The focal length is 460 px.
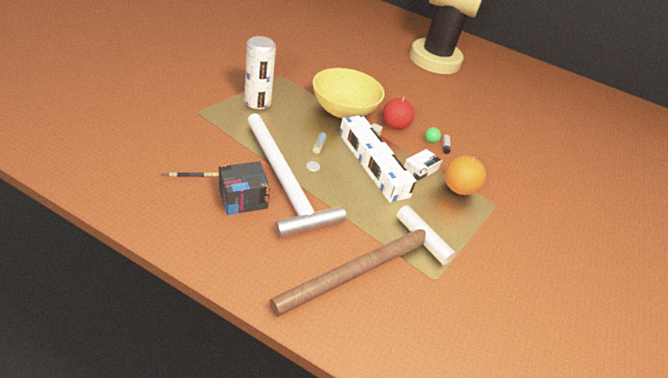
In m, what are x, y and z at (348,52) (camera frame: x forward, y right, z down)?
(1.168, 0.037, -0.350)

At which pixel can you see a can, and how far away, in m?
[259, 72], 0.856 m

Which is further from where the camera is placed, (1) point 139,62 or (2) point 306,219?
(1) point 139,62

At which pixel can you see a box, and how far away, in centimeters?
[243,187], 68.1 centimeters

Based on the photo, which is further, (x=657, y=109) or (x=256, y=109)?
(x=657, y=109)

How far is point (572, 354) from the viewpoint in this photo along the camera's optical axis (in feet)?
2.068

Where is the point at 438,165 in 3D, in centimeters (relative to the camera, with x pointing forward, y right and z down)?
(86.3, 19.8, -4.4)

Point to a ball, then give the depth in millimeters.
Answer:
(432, 135), 917 millimeters

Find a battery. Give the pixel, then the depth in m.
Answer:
[319, 142], 0.850 m

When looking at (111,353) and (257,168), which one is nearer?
(257,168)

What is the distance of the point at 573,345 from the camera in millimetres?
642

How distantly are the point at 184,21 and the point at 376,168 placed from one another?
676 millimetres

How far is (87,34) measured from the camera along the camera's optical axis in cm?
101.7

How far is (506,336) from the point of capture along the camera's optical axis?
24.93 inches

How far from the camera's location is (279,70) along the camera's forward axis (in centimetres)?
104.5

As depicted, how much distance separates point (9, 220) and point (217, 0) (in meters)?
1.194

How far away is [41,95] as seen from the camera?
83.6cm

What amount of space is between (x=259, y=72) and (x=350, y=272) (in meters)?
0.434

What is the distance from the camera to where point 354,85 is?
0.997m

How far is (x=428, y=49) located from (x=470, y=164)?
485 mm

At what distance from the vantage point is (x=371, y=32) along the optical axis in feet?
4.193
